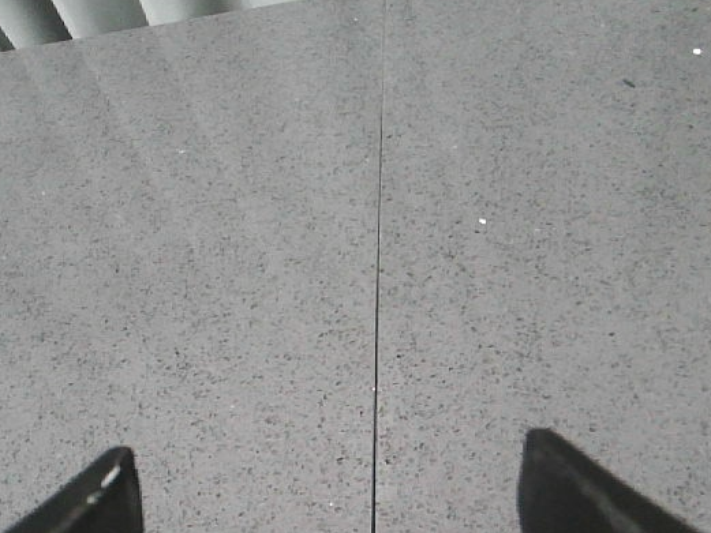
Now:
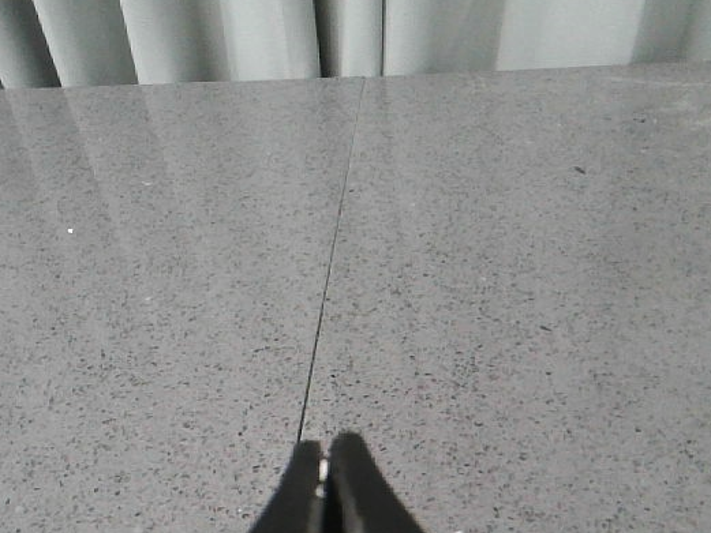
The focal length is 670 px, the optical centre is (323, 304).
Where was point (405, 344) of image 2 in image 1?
[465, 314]
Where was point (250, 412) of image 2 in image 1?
[325, 402]
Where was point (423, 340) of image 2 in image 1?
[482, 308]
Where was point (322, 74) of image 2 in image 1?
out of view
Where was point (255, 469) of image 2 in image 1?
[340, 461]
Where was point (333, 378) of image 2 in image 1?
[399, 358]
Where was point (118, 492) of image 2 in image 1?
[219, 494]
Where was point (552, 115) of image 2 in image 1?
[594, 13]
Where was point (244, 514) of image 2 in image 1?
[337, 508]
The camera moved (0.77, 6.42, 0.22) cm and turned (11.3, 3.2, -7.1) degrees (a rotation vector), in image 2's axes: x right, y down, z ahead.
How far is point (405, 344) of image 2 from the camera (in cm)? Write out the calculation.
In image 1: (465, 314)
Lens distortion: small
With the camera's turn undone = (465, 314) rotated by (-11.3, -3.2, 7.1) degrees = (419, 463)
Parallax in y = 463 − 344 = 119 px
Pixels from centre = 463 − 304 = 159 px
Depth = (focal length × move down − pixels from centre × move ahead) / parallax = (670 × 6.42 − 159 × 0.22) / 119 = (4301.4 − 34.98) / 119 = 4266.42 / 119 = 35.9 cm
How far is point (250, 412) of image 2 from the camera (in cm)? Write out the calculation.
In image 1: (325, 402)
Lens distortion: small
With the camera's turn undone = (325, 402) rotated by (-11.3, -3.2, 7.1) degrees = (265, 540)
Parallax in y = 540 − 412 = 128 px
Pixels from centre = 540 − 304 = 236 px
Depth = (focal length × move down − pixels from centre × move ahead) / parallax = (670 × 6.42 − 236 × 0.22) / 128 = (4301.4 − 51.92) / 128 = 4249.48 / 128 = 33.2 cm
